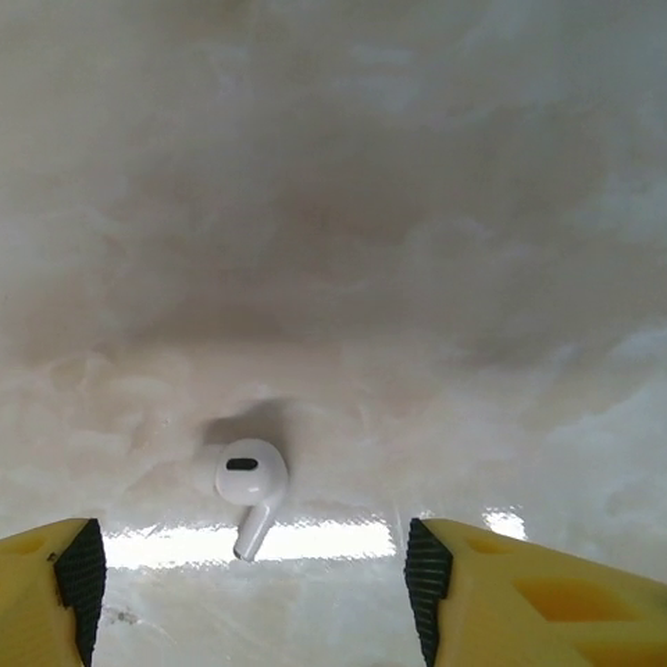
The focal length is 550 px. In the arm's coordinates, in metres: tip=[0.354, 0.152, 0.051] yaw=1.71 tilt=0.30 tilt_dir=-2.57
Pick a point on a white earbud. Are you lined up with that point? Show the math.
White earbud: at (250, 468)
Going straight down, the gripper lands at: (271, 477)
Gap right in the picture ≈ -0.005 m
Gap up in the picture ≈ 0.003 m
Picture right, in the arm's axes = (cos(yaw), sin(yaw)) = (cos(1.71), sin(1.71)) = (-0.139, 0.990)
Picture up, in the arm's axes = (-sin(yaw), cos(yaw)) = (-0.990, -0.139)
Move = gap right * picture right + gap up * picture up = -0.005 * (-0.139, 0.990) + 0.003 * (-0.990, -0.139) = (-0.002, -0.005) m
Target = tip + move = (0.354, 0.152) + (-0.002, -0.005) = (0.352, 0.147) m
Length of the move = sqrt((-0.002)^2 + (-0.005)^2) = 0.005 m
Lined up (within 0.02 m)? 0.005 < 0.02, so yes
